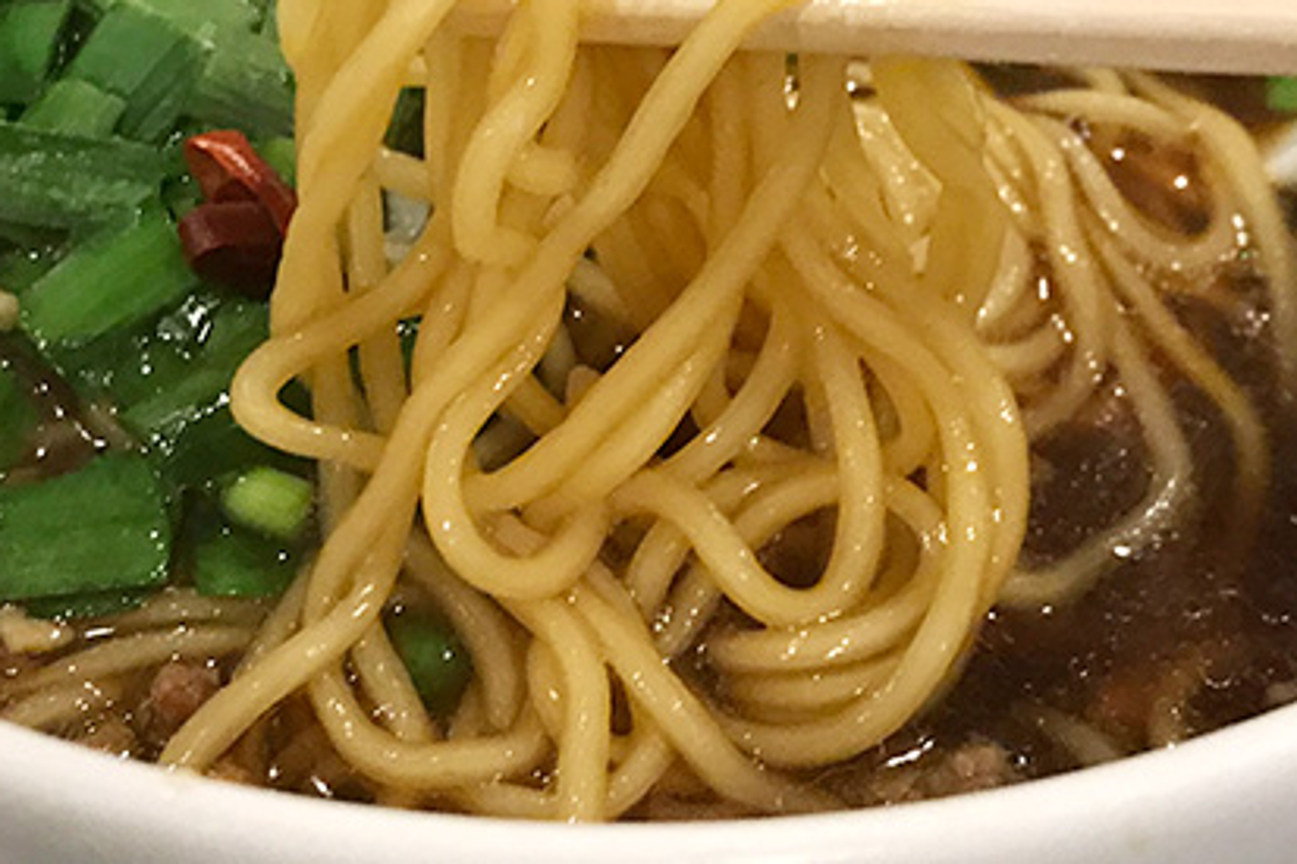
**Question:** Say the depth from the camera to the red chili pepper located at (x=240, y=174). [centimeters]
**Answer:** 24.4 cm

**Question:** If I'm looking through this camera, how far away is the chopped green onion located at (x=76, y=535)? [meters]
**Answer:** 0.233 m

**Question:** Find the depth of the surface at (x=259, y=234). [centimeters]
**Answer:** 24.3 cm

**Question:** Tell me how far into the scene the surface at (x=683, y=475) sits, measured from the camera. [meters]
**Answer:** 0.225 m

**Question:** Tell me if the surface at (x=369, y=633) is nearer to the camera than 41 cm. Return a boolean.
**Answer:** True

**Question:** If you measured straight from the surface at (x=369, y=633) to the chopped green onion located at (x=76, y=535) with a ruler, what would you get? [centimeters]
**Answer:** 2.6 cm

